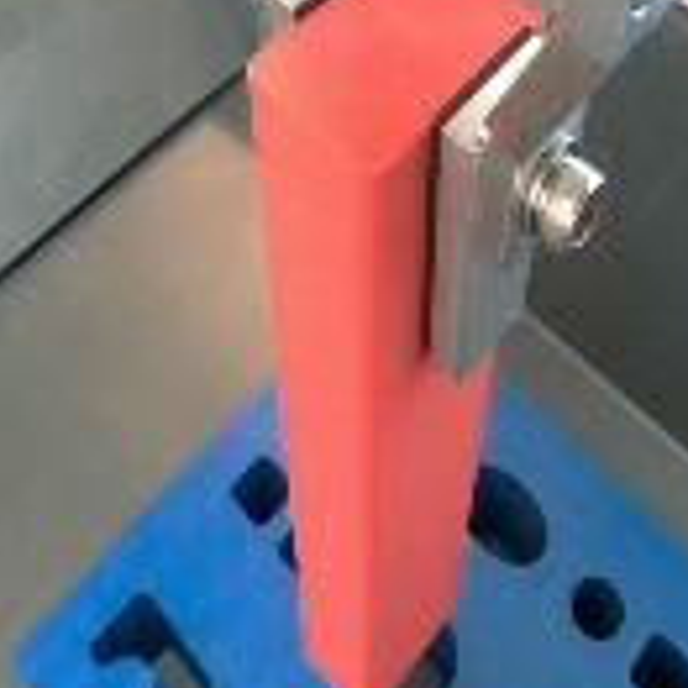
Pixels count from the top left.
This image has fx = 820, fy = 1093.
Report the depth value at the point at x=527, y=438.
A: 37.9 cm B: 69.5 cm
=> A
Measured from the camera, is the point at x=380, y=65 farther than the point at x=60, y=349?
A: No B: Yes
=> A
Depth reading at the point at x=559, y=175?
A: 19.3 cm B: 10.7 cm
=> B
